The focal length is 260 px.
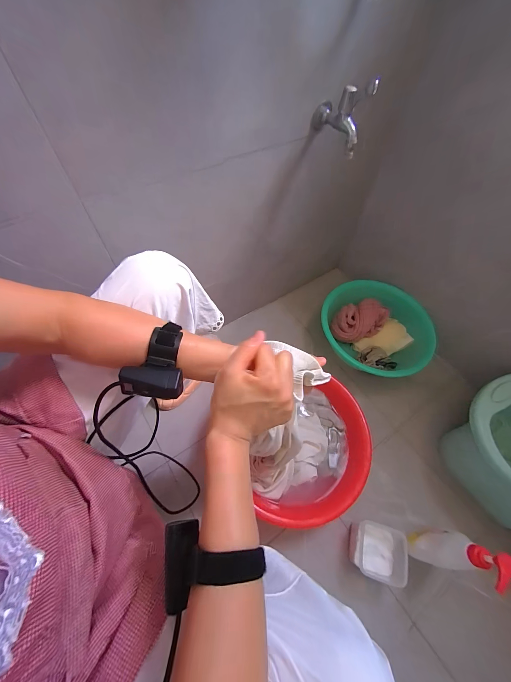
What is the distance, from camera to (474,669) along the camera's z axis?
0.55 metres

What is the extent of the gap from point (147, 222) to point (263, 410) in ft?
1.40

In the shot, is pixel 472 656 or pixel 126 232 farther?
pixel 472 656

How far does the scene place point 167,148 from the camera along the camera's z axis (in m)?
0.42

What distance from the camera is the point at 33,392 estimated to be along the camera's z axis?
13.58 inches

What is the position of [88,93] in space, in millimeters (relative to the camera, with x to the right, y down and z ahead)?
(-216, -321, 339)

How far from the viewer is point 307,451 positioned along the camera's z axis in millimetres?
669

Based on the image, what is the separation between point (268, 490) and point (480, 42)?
0.99 meters

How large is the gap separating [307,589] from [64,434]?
14.23 inches

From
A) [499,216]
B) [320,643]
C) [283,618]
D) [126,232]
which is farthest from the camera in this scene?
[499,216]

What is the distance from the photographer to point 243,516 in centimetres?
24.8

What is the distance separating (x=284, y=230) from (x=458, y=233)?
0.53 meters

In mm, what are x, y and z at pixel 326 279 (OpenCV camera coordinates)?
(284, -248, 1045)

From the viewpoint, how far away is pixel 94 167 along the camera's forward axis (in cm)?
40.5

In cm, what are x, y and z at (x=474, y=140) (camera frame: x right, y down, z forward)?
(50.4, -46.0, 60.3)

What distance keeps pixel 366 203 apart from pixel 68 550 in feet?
3.27

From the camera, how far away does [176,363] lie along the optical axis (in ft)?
1.08

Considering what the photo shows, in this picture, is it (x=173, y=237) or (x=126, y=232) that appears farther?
(x=173, y=237)

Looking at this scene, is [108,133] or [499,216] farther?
[499,216]

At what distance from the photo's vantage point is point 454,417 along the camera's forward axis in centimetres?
84.8

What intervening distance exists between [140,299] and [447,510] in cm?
95.5

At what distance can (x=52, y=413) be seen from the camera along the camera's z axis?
13.89 inches

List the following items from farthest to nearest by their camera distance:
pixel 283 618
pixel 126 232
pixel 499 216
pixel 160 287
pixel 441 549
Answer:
pixel 499 216 > pixel 441 549 > pixel 126 232 > pixel 160 287 > pixel 283 618
